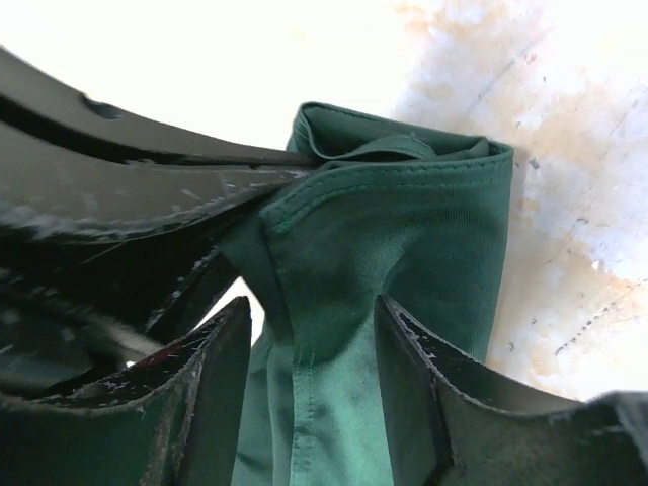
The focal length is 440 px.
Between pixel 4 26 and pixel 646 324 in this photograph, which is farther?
pixel 4 26

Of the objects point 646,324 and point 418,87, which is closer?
point 646,324

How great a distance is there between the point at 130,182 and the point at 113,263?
20 mm

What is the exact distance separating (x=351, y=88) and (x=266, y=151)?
5.1 centimetres

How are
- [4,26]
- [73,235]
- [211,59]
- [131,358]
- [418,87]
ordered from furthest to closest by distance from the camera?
[4,26]
[211,59]
[418,87]
[131,358]
[73,235]

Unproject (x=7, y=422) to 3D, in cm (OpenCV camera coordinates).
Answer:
(-2.7, 1.6, 3.7)

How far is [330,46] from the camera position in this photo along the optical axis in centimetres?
16.5

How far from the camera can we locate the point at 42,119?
79 millimetres

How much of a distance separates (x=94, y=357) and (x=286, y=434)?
0.09 meters

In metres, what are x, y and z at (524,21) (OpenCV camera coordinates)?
(0.061, -0.067, 0.132)

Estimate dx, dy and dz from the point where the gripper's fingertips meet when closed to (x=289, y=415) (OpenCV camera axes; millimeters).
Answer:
(-10, 45, 19)

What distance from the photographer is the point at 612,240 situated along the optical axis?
128 mm

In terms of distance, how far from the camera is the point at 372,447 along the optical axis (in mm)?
168

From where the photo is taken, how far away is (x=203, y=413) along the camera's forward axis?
86 millimetres

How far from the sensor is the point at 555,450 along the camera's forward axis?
0.139 feet

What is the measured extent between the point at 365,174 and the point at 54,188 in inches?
3.00

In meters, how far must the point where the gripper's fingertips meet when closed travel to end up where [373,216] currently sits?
0.04

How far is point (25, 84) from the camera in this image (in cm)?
8.2

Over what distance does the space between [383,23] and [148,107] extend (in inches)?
5.04

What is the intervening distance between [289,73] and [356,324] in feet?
0.34

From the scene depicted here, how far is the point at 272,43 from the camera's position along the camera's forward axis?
0.584 feet

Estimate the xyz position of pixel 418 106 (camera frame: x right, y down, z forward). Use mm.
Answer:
(33, -47, 152)

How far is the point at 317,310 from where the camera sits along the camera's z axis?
0.14 m

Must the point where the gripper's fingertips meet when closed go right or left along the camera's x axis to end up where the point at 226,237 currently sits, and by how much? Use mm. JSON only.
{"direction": "left", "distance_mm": 24}

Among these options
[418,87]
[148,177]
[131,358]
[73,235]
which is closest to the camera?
[73,235]

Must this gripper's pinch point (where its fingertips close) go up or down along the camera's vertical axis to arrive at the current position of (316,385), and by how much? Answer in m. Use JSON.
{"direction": "down", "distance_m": 0.032}
